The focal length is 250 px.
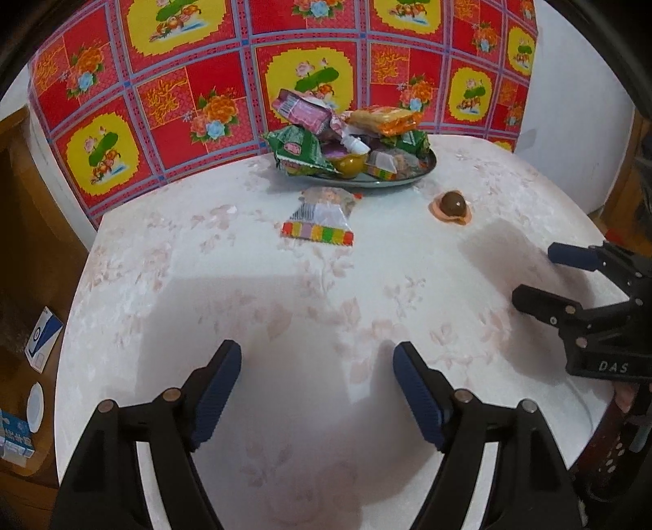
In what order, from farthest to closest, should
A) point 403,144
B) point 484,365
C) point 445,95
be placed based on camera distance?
point 445,95, point 403,144, point 484,365

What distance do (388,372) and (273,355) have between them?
60 millimetres

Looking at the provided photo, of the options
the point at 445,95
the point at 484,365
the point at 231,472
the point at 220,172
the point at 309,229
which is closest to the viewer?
the point at 231,472

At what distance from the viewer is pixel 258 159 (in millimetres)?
274

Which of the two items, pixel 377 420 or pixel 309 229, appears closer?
pixel 377 420

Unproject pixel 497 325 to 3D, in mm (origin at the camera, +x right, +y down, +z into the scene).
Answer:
(112, 30, 122)

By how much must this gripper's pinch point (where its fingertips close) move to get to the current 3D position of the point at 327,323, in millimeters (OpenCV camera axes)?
(7, -10, 4)

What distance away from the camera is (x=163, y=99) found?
0.197 meters

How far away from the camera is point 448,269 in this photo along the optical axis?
151mm

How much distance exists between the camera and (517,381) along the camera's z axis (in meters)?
0.099

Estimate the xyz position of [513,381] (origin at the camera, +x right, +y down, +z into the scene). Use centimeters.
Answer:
(11.3, 5.9, 10.0)

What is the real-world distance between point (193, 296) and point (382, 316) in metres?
0.120

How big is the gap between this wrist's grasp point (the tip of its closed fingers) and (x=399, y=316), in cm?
4.9

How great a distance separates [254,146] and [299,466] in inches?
13.28

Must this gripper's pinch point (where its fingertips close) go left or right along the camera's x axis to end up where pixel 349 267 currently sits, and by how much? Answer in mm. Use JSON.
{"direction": "right", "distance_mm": 21}

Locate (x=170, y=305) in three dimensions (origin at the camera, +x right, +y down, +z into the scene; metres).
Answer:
(-0.098, 0.019, 0.148)

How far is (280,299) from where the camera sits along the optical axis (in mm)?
146

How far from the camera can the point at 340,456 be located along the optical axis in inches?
3.59

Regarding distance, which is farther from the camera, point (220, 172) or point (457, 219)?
point (220, 172)

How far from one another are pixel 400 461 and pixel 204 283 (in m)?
0.156

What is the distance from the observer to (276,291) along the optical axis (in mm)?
150

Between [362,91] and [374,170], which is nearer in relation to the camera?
[374,170]

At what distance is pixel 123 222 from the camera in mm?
223

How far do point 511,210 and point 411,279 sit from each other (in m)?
0.164

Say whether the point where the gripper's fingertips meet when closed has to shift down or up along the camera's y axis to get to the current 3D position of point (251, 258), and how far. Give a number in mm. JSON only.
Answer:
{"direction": "up", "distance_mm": 48}

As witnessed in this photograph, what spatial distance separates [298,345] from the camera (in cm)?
12.8

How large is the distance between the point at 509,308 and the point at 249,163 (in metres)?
0.295
